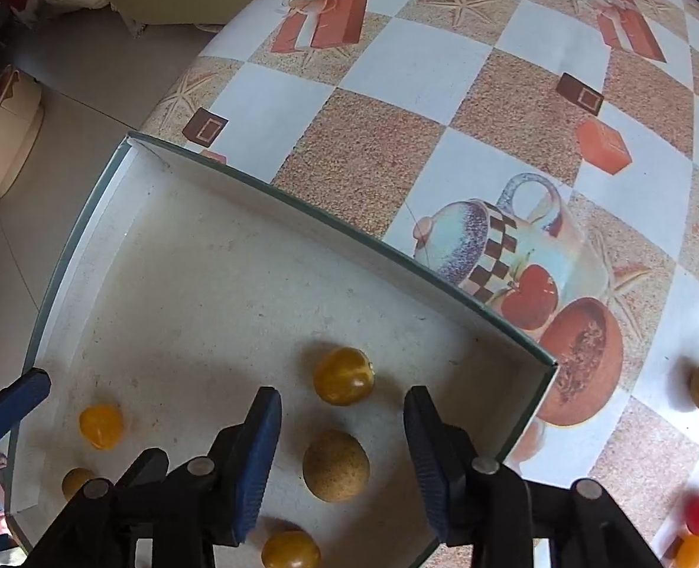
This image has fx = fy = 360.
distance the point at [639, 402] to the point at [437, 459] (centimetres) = 10.9
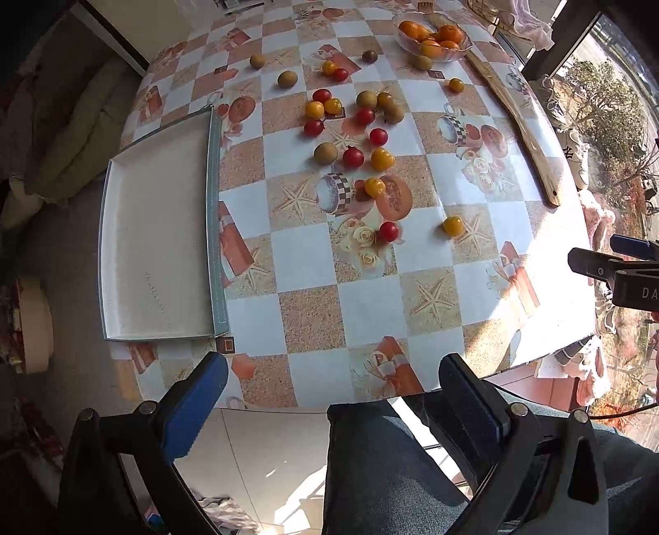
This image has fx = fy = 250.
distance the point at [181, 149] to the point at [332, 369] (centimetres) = 35.9
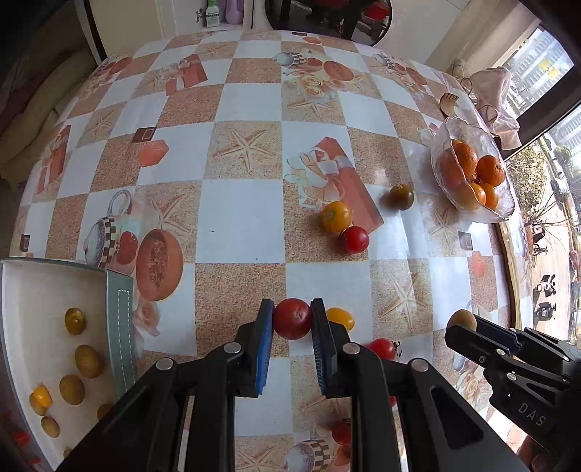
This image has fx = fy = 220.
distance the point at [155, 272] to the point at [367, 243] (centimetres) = 15.6
